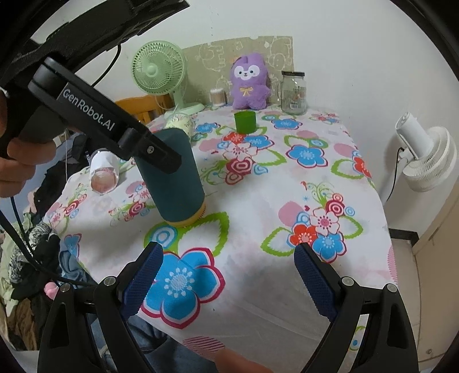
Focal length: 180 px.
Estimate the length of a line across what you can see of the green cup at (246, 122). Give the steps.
Actual span ≈ 4.9 cm
Edge pixels: (235, 124), (256, 121)
Span in pixels = √((256 - 235)² + (124 - 121)²) = 21 px
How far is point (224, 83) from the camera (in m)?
0.63
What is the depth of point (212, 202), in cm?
24.3
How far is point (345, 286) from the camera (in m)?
0.06
